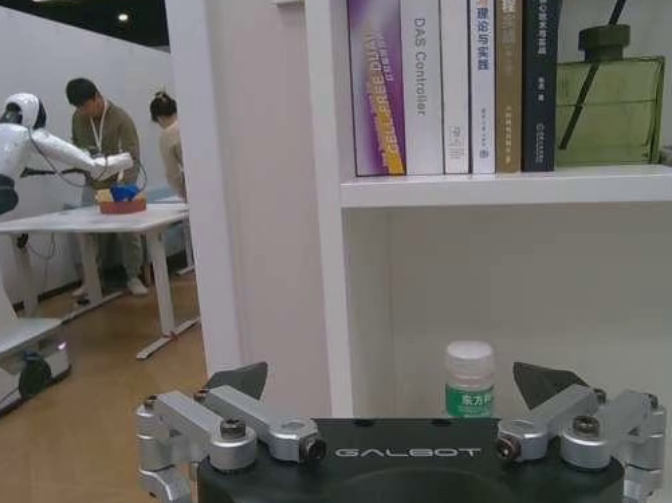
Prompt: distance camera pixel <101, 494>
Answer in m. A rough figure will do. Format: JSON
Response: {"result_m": 1.8}

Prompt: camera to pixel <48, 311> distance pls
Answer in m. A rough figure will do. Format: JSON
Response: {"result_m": 3.7}

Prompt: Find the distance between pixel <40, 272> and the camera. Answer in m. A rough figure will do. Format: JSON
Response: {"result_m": 3.9}

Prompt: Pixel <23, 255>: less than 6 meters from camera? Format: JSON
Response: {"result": true}

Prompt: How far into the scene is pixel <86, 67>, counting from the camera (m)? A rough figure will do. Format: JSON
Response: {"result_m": 4.4}

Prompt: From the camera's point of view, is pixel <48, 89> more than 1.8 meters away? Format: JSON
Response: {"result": true}

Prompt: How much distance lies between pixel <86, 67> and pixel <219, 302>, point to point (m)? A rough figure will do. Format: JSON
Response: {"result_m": 4.5}

